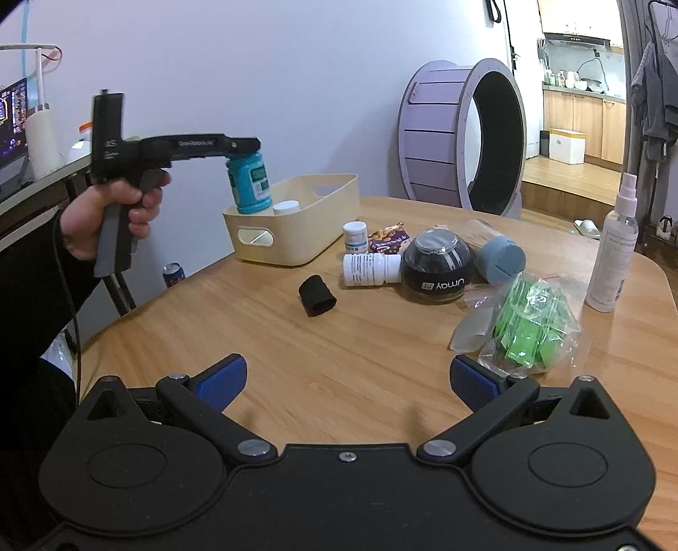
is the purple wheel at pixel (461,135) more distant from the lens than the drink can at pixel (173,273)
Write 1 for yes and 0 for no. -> 1
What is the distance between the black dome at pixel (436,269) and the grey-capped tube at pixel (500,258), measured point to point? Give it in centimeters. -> 7 cm
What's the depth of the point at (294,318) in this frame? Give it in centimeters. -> 30 cm
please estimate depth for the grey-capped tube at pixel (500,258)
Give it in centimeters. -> 28 cm
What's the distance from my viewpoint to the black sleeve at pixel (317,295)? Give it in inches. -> 12 in
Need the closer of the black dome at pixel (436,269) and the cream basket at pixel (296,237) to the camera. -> the black dome
